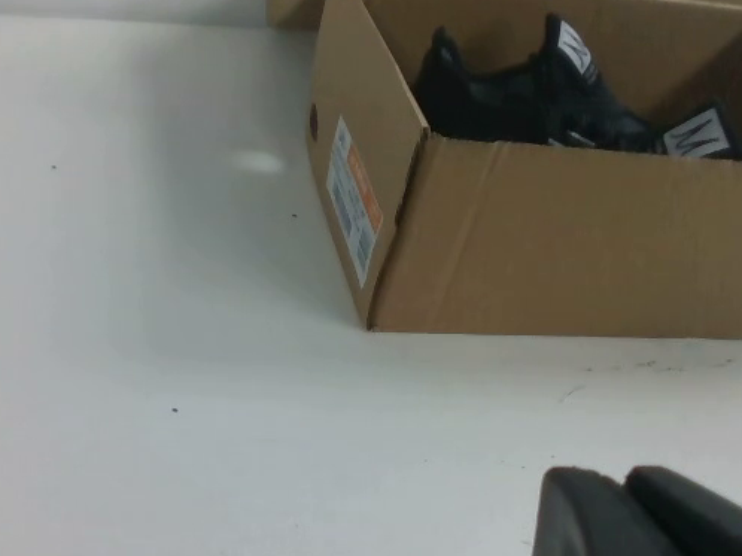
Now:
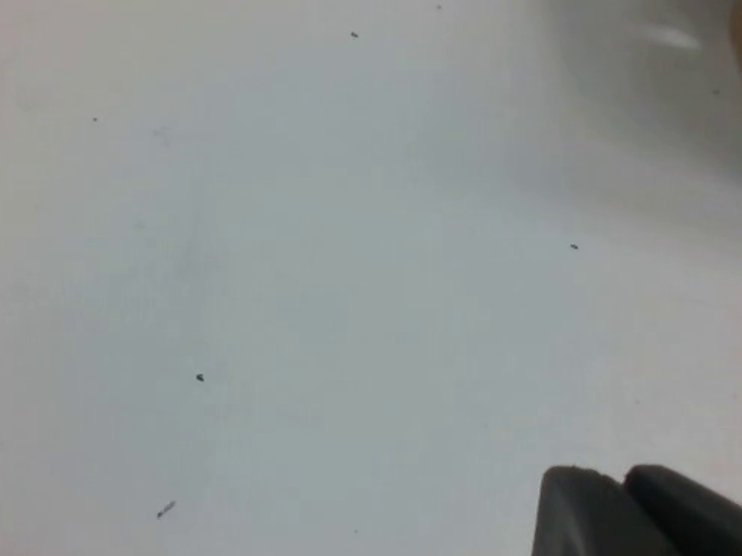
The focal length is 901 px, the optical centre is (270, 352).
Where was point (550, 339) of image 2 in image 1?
[155, 508]
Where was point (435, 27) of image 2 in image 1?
[52, 191]
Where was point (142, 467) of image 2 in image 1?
out of view
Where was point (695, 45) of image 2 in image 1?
[278, 167]
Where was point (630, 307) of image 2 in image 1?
[220, 458]
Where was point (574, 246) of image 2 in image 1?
[175, 408]
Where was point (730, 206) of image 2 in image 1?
[301, 335]
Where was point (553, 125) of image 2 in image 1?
[158, 282]
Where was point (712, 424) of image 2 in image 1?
[280, 555]
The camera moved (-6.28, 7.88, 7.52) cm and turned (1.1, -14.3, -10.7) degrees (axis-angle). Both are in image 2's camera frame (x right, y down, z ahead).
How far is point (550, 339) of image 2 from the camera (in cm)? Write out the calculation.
In image 1: (155, 508)
Lens distortion: small
Without the rotation = (155, 508) rotated by (-1.1, 14.3, 10.7) degrees = (351, 522)
Shift in x = 351 - 550 = -199 px
Pixels from centre = 351 - 270 = 81 px
Depth = (focal length × move right - pixels from centre × move ahead) / shift = (901 × (-6.28) - 81 × 7.52) / (-199) = (-5658.28 - 609.12) / (-199) = -6267.4 / (-199) = 31.5 cm
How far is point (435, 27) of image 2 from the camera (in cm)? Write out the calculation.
In image 1: (52, 191)
Lens distortion: small
Without the rotation = (52, 191) rotated by (-1.1, 14.3, 10.7) degrees = (311, 196)
Shift in y = 196 - 27 = 169 px
Pixels from centre = 196 - 352 = -156 px
Depth = (focal length × move down - pixels from centre × move ahead) / shift = (901 × 7.88 - (-156) × 7.52) / 169 = (7099.88 - (-1173.12)) / 169 = 8273 / 169 = 49.0 cm
